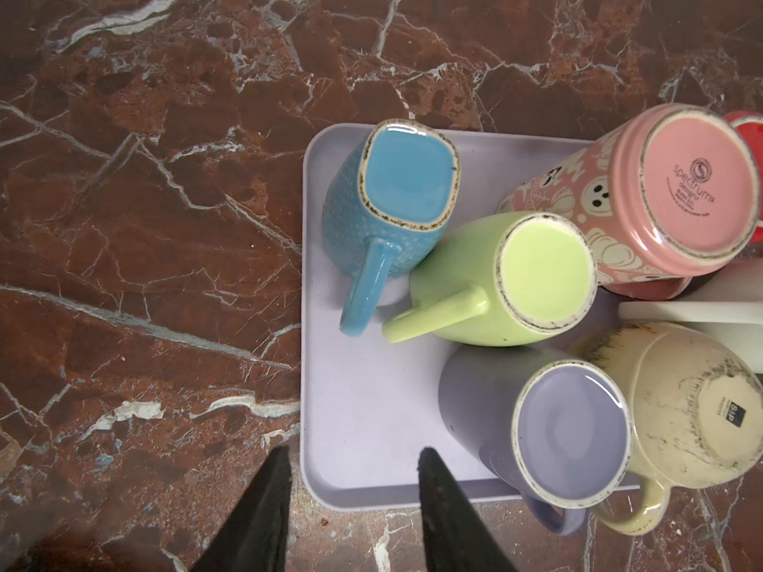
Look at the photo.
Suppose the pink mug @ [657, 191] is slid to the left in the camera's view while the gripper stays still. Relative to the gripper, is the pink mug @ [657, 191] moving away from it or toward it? Toward it
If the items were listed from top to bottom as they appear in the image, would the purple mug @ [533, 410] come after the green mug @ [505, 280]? Yes
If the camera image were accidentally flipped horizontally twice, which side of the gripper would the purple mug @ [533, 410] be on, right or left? Right
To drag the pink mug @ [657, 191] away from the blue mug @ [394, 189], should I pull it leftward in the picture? No
